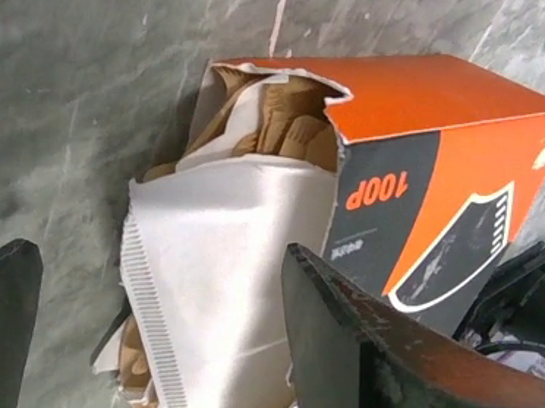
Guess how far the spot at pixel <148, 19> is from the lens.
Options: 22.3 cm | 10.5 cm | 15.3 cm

15.3 cm

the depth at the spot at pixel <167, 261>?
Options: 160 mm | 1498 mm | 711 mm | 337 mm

160 mm

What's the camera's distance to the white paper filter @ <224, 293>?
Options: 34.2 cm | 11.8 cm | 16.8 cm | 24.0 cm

16.8 cm

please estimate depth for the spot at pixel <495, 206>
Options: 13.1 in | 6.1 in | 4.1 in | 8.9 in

8.9 in

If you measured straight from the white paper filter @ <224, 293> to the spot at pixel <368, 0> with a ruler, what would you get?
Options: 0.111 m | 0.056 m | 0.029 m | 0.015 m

0.111 m

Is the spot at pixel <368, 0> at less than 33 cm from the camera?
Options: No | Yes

Yes

